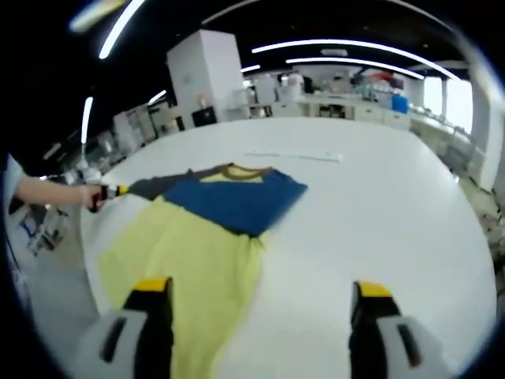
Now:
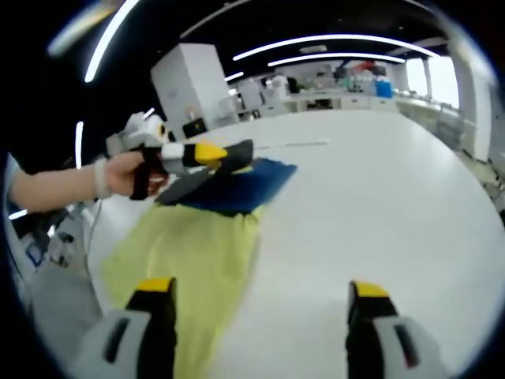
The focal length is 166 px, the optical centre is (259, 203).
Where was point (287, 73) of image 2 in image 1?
[304, 72]
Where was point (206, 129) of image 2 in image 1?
[216, 120]
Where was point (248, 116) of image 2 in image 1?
[259, 110]
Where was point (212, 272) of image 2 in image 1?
[214, 292]
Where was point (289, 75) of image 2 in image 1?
[306, 74]
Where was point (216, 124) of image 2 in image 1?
[226, 115]
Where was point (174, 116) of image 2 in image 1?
[185, 101]
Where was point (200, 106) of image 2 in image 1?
[212, 94]
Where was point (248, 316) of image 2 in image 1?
[246, 338]
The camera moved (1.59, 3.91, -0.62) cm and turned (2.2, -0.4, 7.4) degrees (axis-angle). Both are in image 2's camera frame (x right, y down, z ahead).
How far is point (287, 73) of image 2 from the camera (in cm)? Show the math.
In image 1: (304, 72)
Lens distortion: too large to triangulate
Estimated depth ≈ 451.6 cm
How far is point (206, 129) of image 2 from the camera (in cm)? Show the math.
In image 1: (216, 120)
Lens distortion: too large to triangulate
Estimated depth ≈ 255.4 cm
